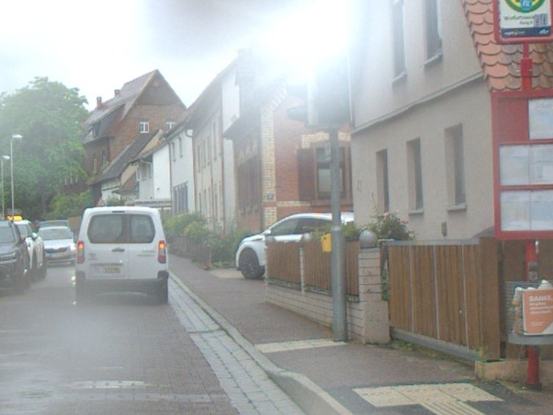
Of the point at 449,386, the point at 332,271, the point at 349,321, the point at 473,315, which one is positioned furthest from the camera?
the point at 332,271

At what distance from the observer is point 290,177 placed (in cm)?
3759

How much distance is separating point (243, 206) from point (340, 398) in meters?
35.7

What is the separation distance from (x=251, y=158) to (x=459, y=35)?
25442 millimetres

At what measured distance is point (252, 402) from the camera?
9914 mm

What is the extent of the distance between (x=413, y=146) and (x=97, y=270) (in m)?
6.85

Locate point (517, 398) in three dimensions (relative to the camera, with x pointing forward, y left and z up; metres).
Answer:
(8.67, -1.66, -1.27)

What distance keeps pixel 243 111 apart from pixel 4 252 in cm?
1893

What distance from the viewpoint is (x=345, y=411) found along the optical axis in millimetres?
8422

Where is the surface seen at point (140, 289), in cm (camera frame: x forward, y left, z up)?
(2196, 248, -142)

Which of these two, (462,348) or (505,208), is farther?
(462,348)

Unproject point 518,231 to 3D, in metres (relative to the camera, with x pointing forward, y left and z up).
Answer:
(9.34, -1.81, -0.17)

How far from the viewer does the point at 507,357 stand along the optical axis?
959 centimetres

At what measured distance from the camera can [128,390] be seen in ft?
35.3

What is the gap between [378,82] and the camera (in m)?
20.3

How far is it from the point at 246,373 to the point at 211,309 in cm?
827

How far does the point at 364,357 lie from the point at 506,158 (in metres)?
3.25

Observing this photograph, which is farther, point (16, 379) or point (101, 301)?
point (101, 301)

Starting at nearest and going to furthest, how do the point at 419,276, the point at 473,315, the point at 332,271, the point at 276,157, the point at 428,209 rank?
the point at 473,315
the point at 419,276
the point at 332,271
the point at 428,209
the point at 276,157

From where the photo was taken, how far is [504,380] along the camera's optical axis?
30.9ft

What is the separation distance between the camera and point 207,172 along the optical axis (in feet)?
198

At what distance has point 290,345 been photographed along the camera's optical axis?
547 inches

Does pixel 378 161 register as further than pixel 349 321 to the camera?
Yes
